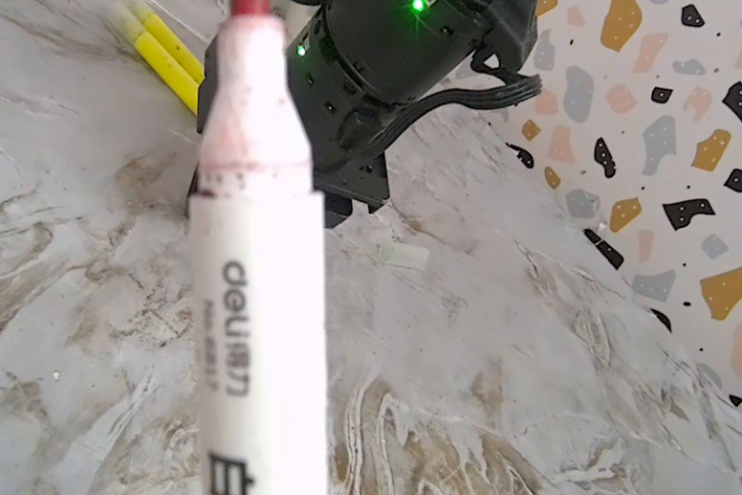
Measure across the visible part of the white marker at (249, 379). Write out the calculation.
Actual span ≈ 1.3 cm
Edges: (199, 381), (326, 378)
Apparent span = √((326 - 199)² + (381 - 378)²) = 127 px
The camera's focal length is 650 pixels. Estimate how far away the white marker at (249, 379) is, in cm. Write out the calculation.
Depth = focal length · actual span / apparent span = 650 · 1.3 / 127 = 6.7 cm
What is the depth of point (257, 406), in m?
0.064
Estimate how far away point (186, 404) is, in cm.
30.3
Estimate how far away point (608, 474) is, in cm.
43.2
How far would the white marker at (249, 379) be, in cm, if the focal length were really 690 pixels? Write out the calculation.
Depth = focal length · actual span / apparent span = 690 · 1.3 / 127 = 7.1 cm
